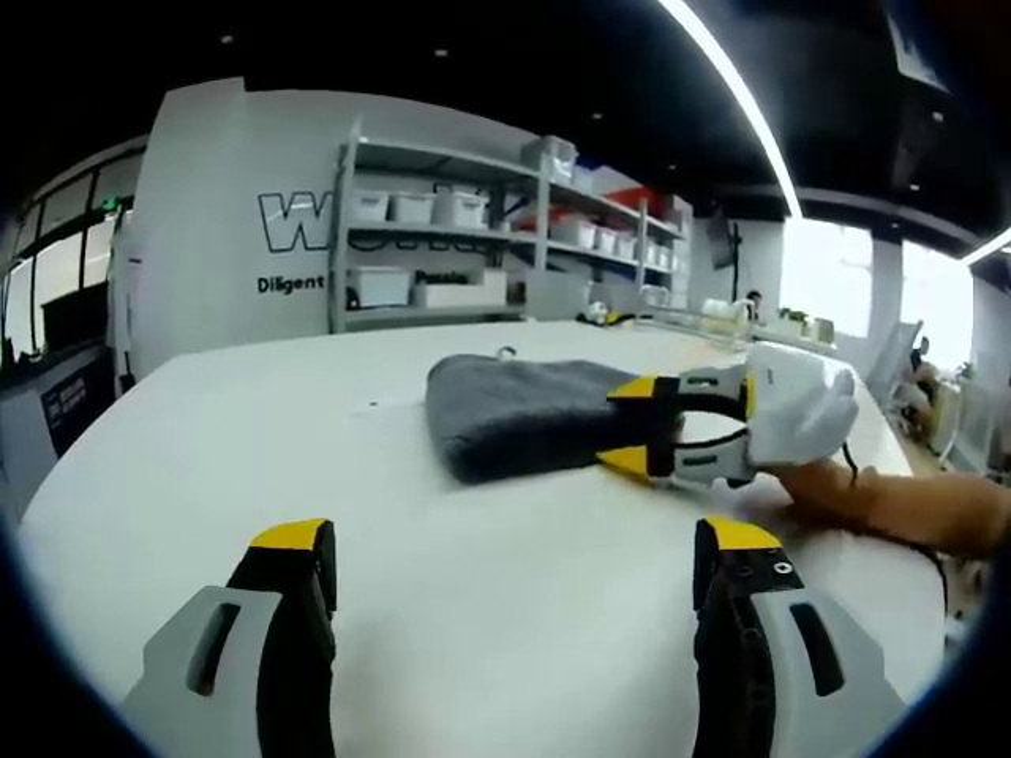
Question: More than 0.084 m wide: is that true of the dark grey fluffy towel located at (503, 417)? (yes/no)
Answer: Yes.

